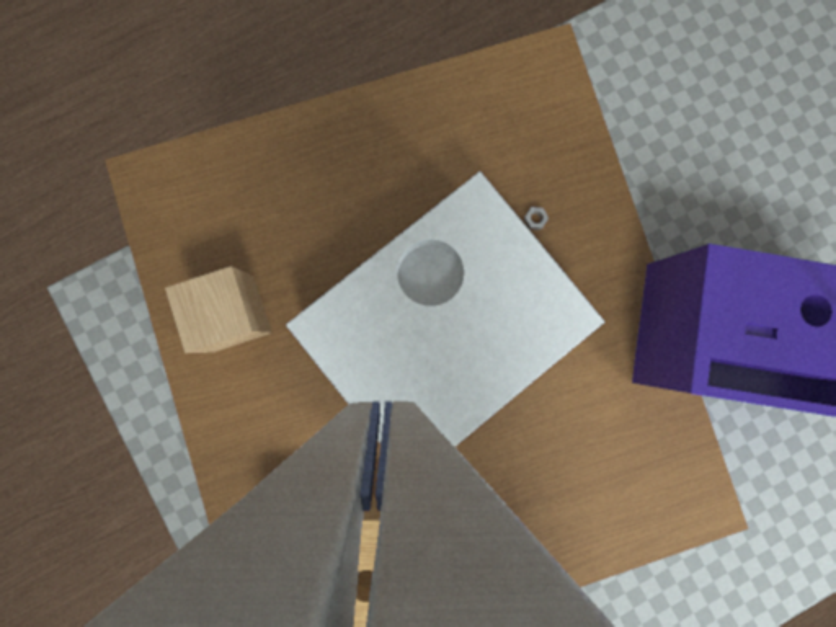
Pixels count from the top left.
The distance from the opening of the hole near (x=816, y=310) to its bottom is 1.9 centimetres.
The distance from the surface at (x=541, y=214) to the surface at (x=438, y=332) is 14.2 centimetres.
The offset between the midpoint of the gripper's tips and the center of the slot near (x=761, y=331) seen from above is 23.7 centimetres.
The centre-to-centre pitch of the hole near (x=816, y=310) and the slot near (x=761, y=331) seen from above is 4.0 centimetres.
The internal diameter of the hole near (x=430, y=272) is 4.7 centimetres.
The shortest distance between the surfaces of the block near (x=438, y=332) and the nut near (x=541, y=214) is 2.1 centimetres.
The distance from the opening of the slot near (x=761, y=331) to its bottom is 0.4 centimetres.
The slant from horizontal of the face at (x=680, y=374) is 90 deg.
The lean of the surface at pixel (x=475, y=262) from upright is 90 deg.
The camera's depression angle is 86 deg.
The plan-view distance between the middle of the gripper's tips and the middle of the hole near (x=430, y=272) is 6.7 centimetres.
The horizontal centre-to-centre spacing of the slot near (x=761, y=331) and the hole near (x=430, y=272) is 21.9 centimetres.
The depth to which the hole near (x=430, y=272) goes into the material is 2.1 centimetres.
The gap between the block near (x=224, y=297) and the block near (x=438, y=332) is 2.7 centimetres.
